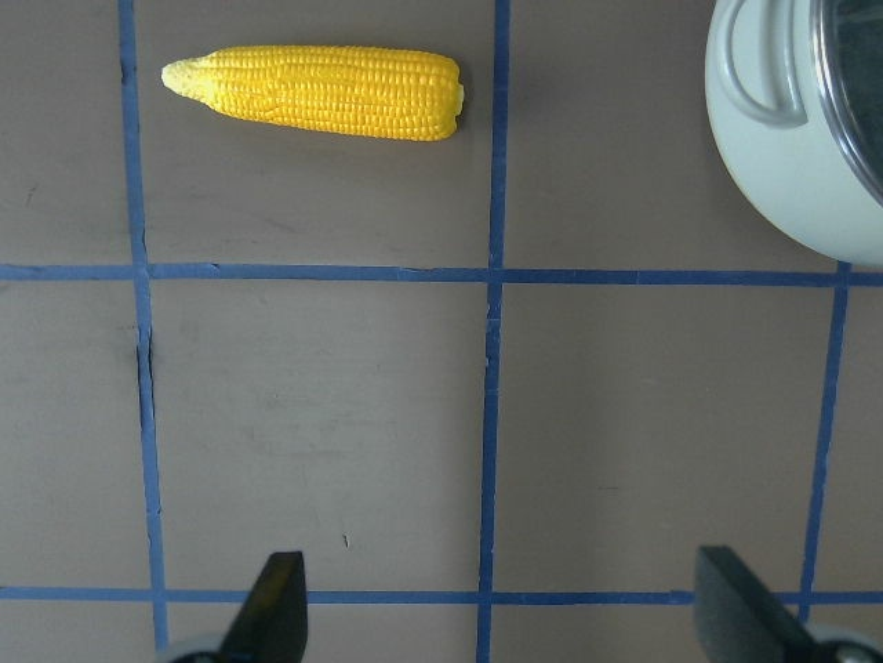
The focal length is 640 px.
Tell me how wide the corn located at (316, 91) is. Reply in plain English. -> The real-world width of the corn located at (316, 91) is close to 49 mm.
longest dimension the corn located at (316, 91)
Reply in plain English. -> At full length, the corn located at (316, 91) measures close to 185 mm.
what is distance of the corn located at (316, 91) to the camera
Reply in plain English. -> The z-distance from the camera to the corn located at (316, 91) is 373 mm.
